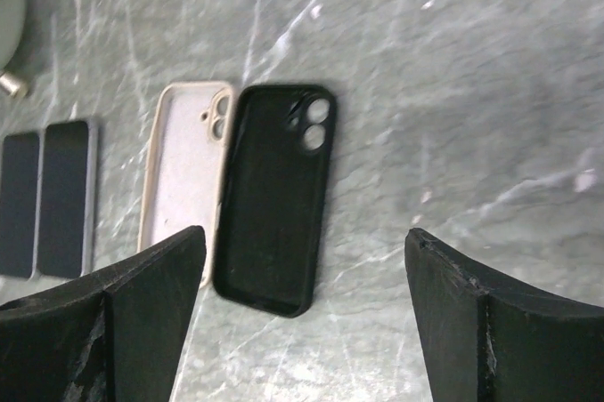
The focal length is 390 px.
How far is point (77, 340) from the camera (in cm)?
7.1
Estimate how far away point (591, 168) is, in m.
0.192
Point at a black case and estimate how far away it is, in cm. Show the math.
Pixel: (277, 172)
Edge pixels: (259, 308), (288, 85)
Size in pixels = sqrt((288 - 259)**2 + (308 - 85)**2) = 225 px
Actual size ~ 15.3 cm
Distance = focal length * actual size / size in pixels = 390 * 15.3 / 225 = 26.5 cm
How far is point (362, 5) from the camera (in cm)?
25.3
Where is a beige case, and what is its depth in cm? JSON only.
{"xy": [195, 103], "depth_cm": 30.0}
